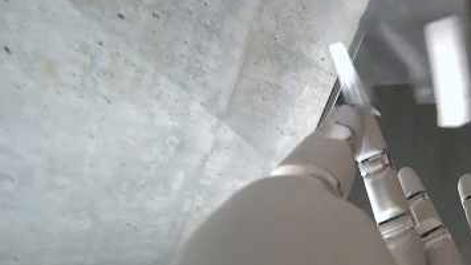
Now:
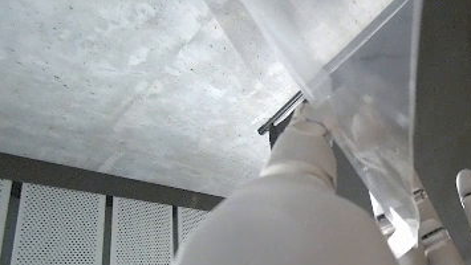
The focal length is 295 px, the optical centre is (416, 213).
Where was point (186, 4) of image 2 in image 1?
[199, 123]
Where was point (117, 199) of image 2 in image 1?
out of view
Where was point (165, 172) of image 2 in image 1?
out of view
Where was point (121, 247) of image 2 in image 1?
out of view
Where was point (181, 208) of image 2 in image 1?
out of view
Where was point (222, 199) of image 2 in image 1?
out of view
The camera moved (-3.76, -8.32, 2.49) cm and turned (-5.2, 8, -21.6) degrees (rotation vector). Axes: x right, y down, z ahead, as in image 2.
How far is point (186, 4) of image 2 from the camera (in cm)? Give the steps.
Match in image 1: (199, 123)
Lens distortion: small, but non-square pixels can throw off triangulation
Depth ≈ 68.6 cm
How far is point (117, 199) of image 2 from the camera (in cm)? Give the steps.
Match in image 1: out of view, so can't triangulate
Depth ≈ 108.9 cm
